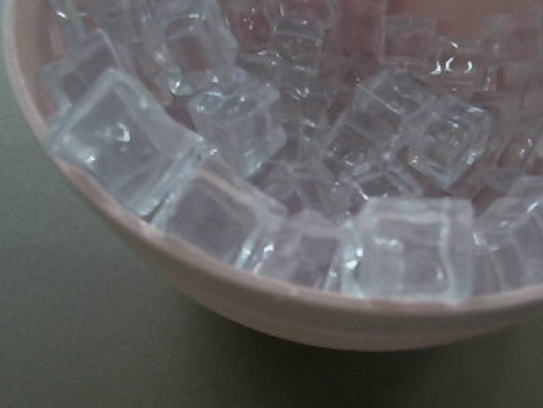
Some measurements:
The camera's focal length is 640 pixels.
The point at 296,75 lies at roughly 23.3 cm from the camera.
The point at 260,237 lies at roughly 14.3 cm from the camera.
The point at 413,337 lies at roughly 13.9 cm from the camera.
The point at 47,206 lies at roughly 24.8 cm from the camera.
